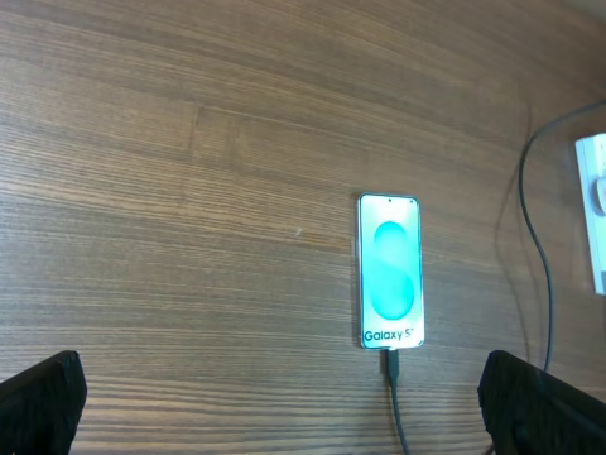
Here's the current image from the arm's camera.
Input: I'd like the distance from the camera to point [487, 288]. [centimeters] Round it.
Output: 46
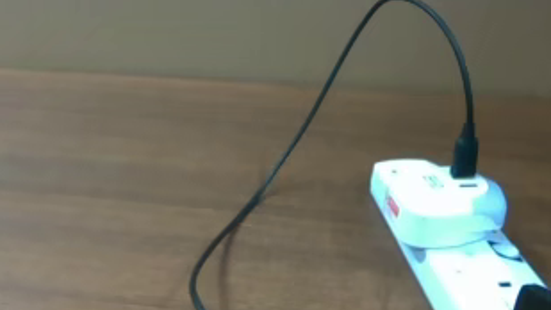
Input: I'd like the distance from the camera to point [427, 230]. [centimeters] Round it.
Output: 36
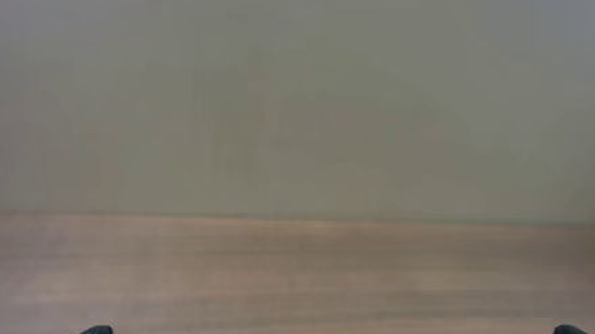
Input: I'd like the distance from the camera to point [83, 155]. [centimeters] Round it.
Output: 63
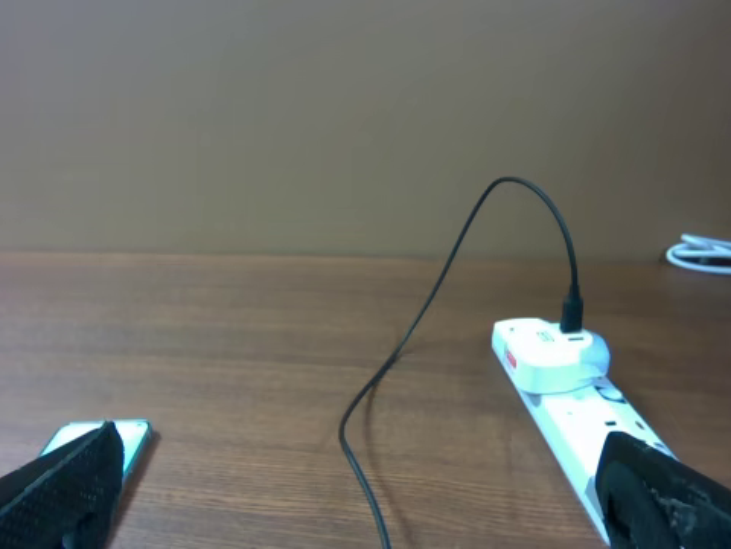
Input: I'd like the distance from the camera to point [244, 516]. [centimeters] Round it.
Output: 30
